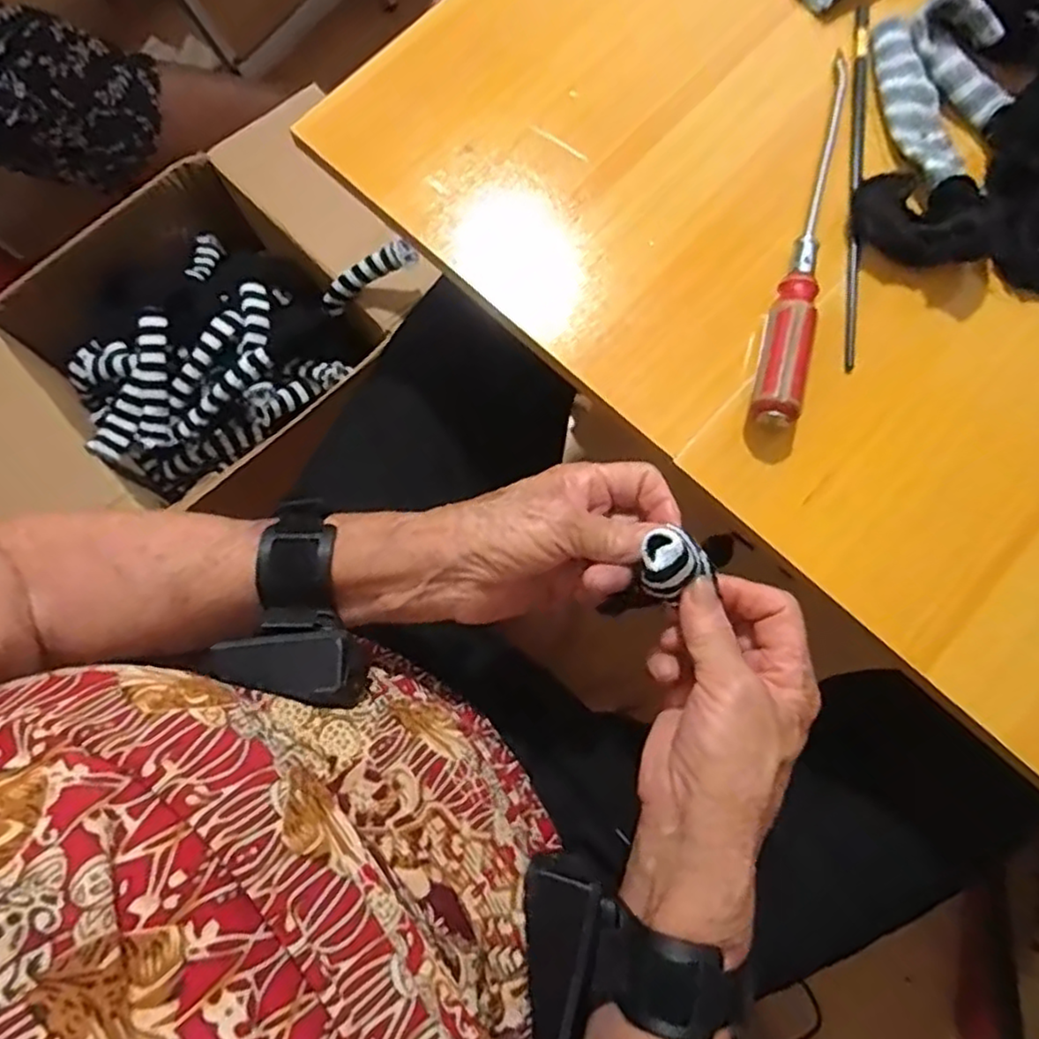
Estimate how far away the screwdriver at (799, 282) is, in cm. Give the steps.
Edge pixels: (837, 53), (773, 426)
Physical span across the line of sight ≈ 20.5 cm
Apparent span = √((837 - 773)² + (426 - 53)²) = 378 px
Focal length ≈ 680 px
Distance from the camera = focal length × physical span / apparent span = 680 × 20.5 / 378 = 36.9 cm
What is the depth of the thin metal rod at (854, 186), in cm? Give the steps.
Edge pixels: (863, 6), (851, 371)
Physical span across the line of sight ≈ 20.8 cm
Apparent span = √((863 - 851)² + (371 - 6)²) = 365 px
Distance from the camera = focal length × physical span / apparent span = 680 × 20.8 / 365 = 38.8 cm
